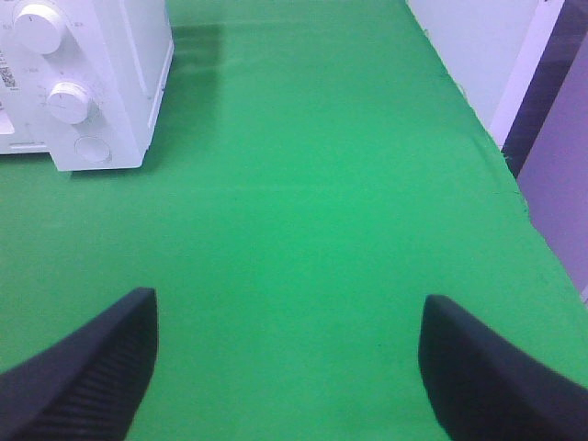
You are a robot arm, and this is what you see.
Would you disagree or agree with calling it a mistake to say the round button @ [93, 149] is right of the gripper from the camera's view?
1) disagree
2) agree
2)
Which half of the photo would you search to find the knob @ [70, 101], left or right?
1) left
2) right
1)
